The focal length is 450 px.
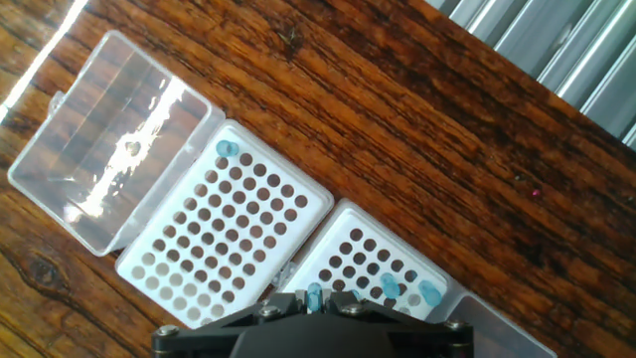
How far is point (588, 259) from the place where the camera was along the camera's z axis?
1.090ft

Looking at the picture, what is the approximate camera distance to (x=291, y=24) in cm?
32.2

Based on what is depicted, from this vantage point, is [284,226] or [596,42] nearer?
[284,226]

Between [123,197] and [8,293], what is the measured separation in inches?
4.54

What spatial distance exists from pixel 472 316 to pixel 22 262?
33.4 centimetres

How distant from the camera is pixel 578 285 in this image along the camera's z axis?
0.333 m

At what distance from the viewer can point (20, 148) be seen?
1.073 feet

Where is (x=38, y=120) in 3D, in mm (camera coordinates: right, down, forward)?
(-205, -39, 326)

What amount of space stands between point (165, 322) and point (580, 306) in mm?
309

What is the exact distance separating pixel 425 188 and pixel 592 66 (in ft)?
0.486

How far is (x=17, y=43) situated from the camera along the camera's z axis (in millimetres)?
322

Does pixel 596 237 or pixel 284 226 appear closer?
pixel 284 226

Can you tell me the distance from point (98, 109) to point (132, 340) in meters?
0.171

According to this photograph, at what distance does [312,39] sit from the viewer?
1.058 ft

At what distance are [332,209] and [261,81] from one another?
0.349 feet

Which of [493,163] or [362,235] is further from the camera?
[493,163]

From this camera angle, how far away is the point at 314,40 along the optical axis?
32.2 centimetres

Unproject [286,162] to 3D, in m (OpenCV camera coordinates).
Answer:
(-0.023, -0.008, 0.298)

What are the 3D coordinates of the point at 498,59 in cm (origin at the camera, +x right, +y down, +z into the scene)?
(12.7, -8.3, 32.3)

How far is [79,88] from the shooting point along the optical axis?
31.3 centimetres

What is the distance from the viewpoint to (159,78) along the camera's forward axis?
0.321 metres
